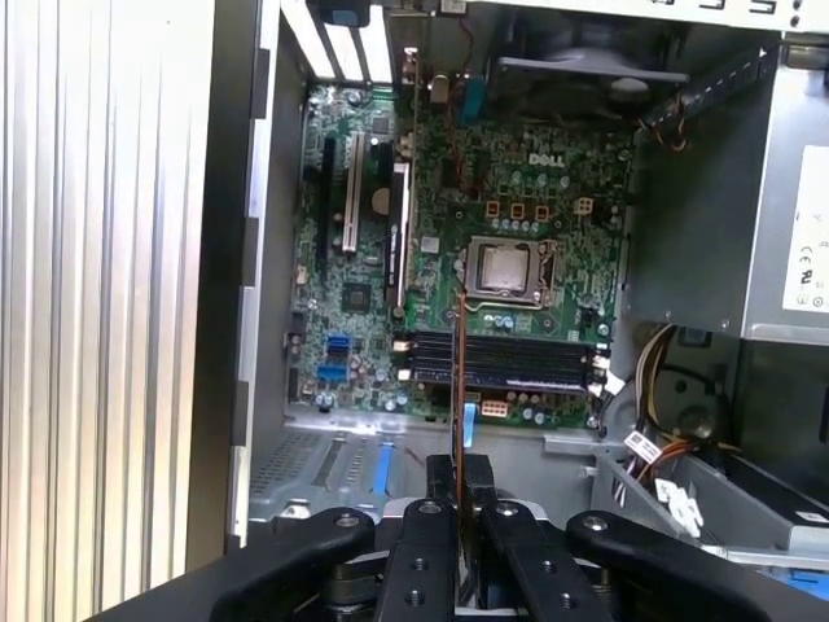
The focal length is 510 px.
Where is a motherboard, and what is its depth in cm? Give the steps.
Position in the image: (520, 219)
Edge pixels: (297, 245), (617, 275)
Span in pixels = √((617 - 297)² + (275 - 245)²) = 321 px
Physical span ≈ 24.3 cm
Depth = focal length · physical span / span in pixels = 510 · 24.3 / 321 = 38.6 cm
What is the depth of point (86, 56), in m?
0.389
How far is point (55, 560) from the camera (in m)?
0.421
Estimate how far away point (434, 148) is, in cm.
38.1
